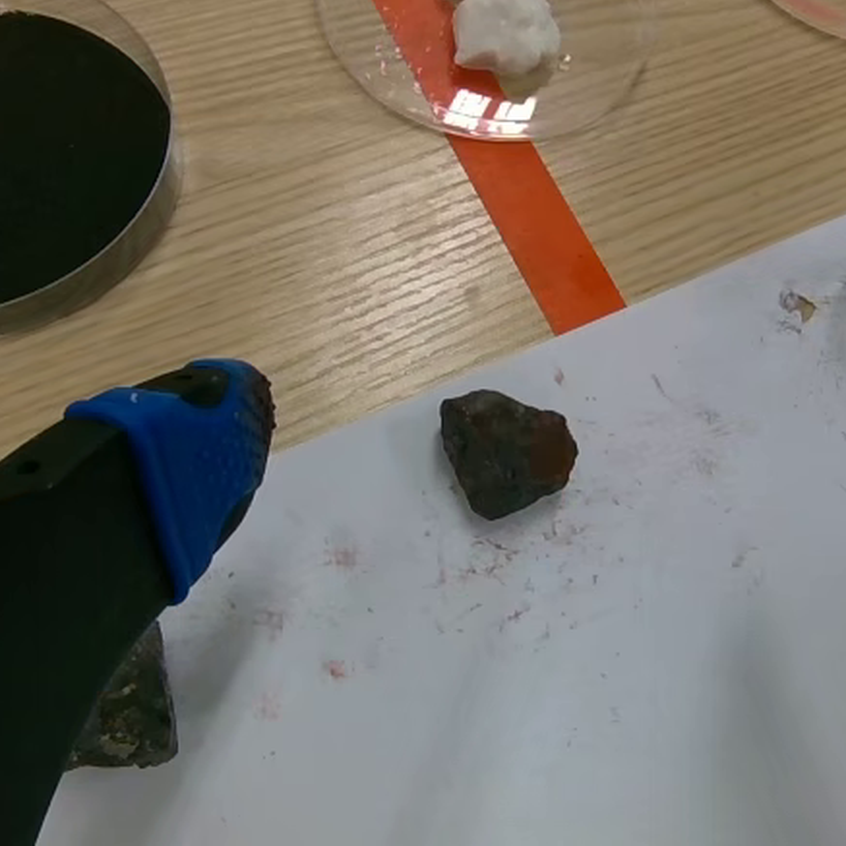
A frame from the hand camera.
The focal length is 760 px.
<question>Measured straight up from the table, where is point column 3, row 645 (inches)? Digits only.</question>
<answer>3.1</answer>
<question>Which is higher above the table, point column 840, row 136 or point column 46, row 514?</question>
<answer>point column 46, row 514</answer>
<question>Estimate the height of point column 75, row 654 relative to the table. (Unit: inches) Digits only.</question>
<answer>2.7</answer>
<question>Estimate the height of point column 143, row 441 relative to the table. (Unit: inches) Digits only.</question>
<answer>2.8</answer>
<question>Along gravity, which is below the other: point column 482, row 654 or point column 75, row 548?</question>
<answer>point column 482, row 654</answer>
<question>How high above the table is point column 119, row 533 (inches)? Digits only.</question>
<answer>2.7</answer>
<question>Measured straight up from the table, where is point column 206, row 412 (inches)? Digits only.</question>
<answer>2.6</answer>
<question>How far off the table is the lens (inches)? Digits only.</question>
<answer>6.2</answer>
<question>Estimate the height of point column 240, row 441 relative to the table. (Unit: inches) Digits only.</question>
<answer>2.2</answer>
